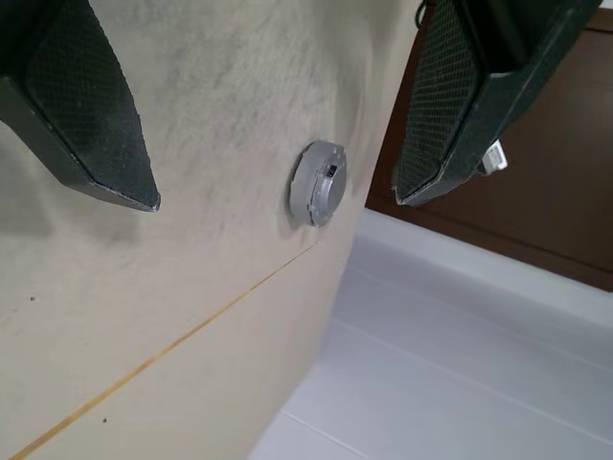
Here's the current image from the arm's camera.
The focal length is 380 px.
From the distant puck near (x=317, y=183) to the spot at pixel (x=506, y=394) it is 932 mm.
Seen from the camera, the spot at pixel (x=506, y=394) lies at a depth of 991 mm.
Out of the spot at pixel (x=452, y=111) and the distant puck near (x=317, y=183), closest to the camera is the spot at pixel (x=452, y=111).
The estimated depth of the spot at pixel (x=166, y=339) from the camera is 268 mm.
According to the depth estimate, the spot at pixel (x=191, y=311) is 287 mm from the camera.
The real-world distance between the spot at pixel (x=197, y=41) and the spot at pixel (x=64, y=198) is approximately 107 mm.
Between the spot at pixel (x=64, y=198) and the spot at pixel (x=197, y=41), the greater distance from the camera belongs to the spot at pixel (x=197, y=41).
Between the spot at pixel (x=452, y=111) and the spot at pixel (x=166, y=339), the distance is 259 mm.
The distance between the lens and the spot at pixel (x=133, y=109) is 91 mm.
